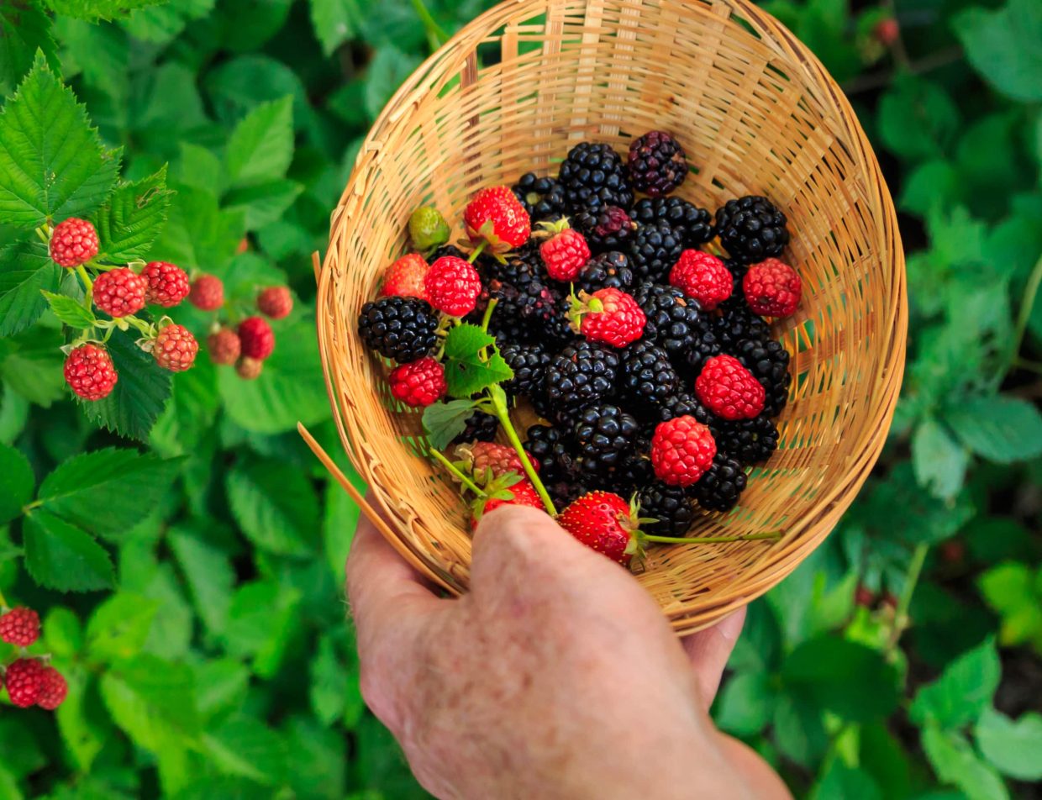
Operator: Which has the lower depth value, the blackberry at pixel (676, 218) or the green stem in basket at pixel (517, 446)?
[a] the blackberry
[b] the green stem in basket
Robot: [b] the green stem in basket
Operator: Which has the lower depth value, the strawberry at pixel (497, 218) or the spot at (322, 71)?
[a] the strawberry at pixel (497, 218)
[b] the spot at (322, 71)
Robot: [a] the strawberry at pixel (497, 218)
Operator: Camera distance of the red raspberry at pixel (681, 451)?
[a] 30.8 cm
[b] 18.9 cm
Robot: [a] 30.8 cm
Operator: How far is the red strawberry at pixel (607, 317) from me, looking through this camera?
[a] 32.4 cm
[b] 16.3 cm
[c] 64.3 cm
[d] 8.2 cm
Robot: [a] 32.4 cm
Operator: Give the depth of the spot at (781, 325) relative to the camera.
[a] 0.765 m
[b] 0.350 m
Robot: [b] 0.350 m
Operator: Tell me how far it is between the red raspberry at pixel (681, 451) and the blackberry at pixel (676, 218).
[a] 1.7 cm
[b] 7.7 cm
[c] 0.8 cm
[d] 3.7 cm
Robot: [b] 7.7 cm
